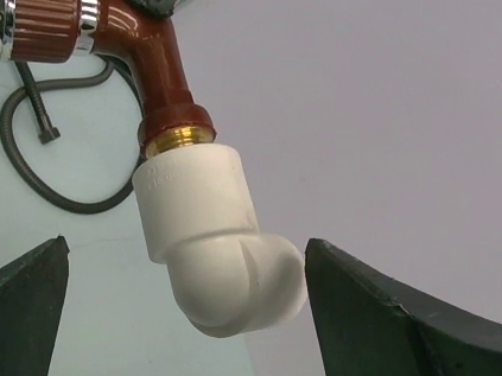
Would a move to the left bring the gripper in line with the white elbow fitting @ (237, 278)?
no

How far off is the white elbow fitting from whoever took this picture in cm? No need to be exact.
The white elbow fitting sits about 14 cm away.

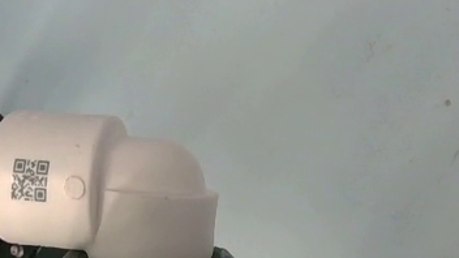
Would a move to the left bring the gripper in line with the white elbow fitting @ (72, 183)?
yes

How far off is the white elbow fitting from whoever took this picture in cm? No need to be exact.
The white elbow fitting sits about 12 cm away.

